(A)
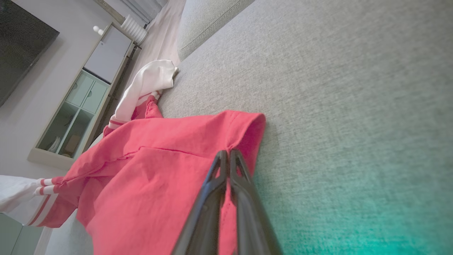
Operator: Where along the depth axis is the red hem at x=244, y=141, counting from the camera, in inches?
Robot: 4.2 in
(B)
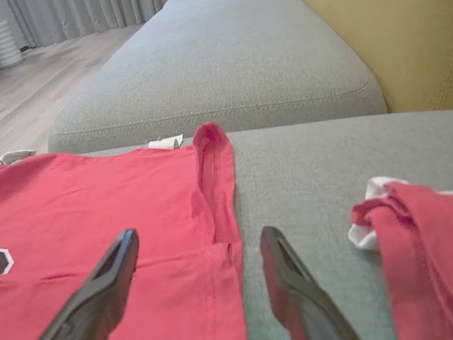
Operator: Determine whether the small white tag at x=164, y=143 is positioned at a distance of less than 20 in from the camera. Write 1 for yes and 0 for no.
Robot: 1
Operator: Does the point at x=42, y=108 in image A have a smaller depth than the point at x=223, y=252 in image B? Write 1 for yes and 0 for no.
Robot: 0
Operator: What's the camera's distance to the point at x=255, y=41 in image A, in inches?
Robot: 6.5 in
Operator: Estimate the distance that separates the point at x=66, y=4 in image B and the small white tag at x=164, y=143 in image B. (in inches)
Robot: 147.1 in
